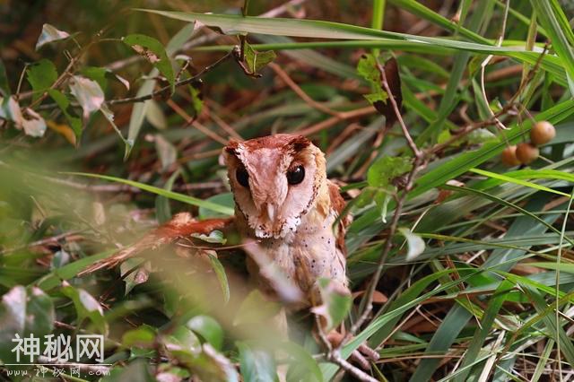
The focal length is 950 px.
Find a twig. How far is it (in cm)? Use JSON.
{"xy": [397, 210], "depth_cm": 57.3}
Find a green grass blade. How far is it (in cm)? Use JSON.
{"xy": [163, 192], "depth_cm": 77.6}
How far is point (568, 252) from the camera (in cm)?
73.8
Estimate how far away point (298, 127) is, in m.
1.056
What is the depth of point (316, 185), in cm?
67.2
